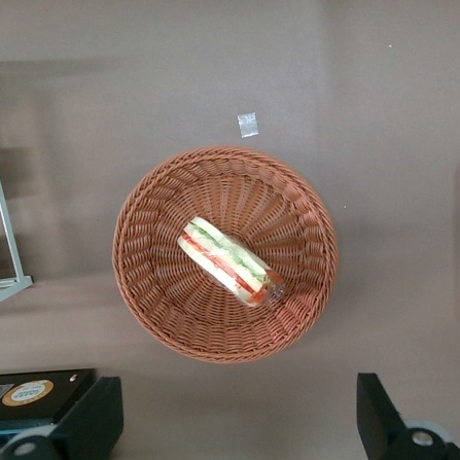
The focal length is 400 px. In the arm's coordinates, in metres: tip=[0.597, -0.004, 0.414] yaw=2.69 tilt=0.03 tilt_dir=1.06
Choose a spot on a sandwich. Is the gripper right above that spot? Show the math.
Sandwich: at (227, 263)
Going straight down, the gripper lands at: (256, 216)
Offset right in the image ~ -0.033 m
Offset up in the image ~ -0.044 m
Image right, in the arm's axes = (cos(yaw), sin(yaw)) = (cos(2.69), sin(2.69)) = (-0.900, 0.436)
Image up, in the arm's axes = (-sin(yaw), cos(yaw)) = (-0.436, -0.900)
Move = offset right * image right + offset up * image up = -0.033 * (-0.900, 0.436) + (-0.044) * (-0.436, -0.900) = (0.049, 0.025) m
Goal = tip + move = (0.597, -0.004) + (0.049, 0.025) = (0.646, 0.021) m
Distance to move = sqrt(0.049**2 + 0.025**2) = 0.055 m
Lined up (within 0.02 m)? 0.055 >= 0.02, so no
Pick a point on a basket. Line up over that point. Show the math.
Basket: at (154, 299)
Going straight down, the gripper lands at: (256, 216)
Offset right in the image ~ -0.147 m
Offset up in the image ~ -0.115 m
Image right, in the arm's axes = (cos(yaw), sin(yaw)) = (cos(2.69), sin(2.69)) = (-0.900, 0.436)
Image up, in the arm's axes = (-sin(yaw), cos(yaw)) = (-0.436, -0.900)
Move = offset right * image right + offset up * image up = -0.147 * (-0.900, 0.436) + (-0.115) * (-0.436, -0.900) = (0.182, 0.039) m
Goal = tip + move = (0.597, -0.004) + (0.182, 0.039) = (0.779, 0.035) m
Distance to move = sqrt(0.182**2 + 0.039**2) = 0.186 m
Already lined up (within 0.02 m)? 0.186 >= 0.02, so no
